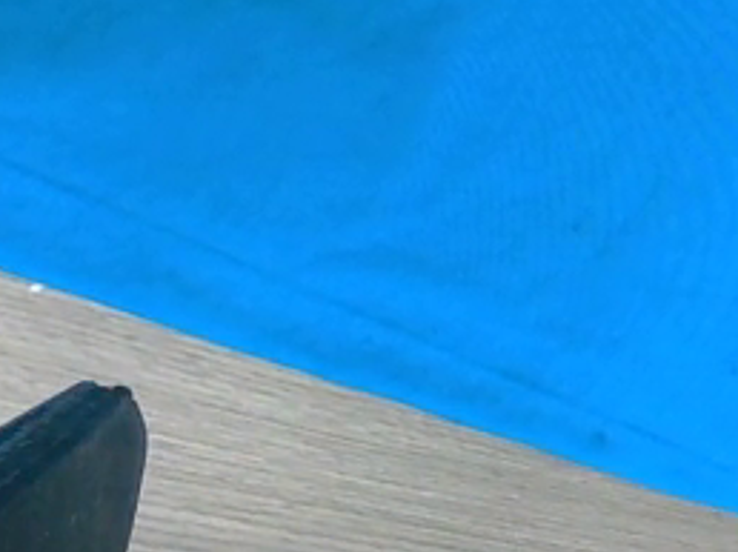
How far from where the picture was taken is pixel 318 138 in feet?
0.803

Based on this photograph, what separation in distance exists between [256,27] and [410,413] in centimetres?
10.5

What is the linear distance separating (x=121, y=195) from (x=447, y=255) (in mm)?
77

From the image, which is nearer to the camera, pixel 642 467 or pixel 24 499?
pixel 24 499

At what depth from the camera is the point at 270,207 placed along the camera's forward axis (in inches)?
9.74

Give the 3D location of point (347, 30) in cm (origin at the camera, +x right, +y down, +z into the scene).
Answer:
(-0.4, -5.2, 23.8)

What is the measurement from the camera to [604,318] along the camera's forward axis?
29.0cm

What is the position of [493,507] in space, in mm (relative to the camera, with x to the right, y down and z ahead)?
(34, 63, 303)

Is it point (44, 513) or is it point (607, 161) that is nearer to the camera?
point (44, 513)

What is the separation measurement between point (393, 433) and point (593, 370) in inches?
2.23

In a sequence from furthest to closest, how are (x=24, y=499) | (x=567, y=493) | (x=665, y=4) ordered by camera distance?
(x=567, y=493) > (x=665, y=4) > (x=24, y=499)

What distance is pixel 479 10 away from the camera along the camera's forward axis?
0.245m

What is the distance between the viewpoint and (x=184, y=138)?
236 millimetres

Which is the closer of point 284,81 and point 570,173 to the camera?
point 284,81

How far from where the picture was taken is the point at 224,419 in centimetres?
26.6

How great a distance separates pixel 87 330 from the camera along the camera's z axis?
0.246 metres

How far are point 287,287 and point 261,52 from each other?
5.4 cm

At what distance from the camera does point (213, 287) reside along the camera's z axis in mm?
251

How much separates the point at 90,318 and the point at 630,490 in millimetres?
161

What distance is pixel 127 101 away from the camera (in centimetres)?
22.9

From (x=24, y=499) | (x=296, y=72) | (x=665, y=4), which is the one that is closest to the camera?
(x=24, y=499)

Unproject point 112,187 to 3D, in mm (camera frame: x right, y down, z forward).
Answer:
(-52, -18, 235)
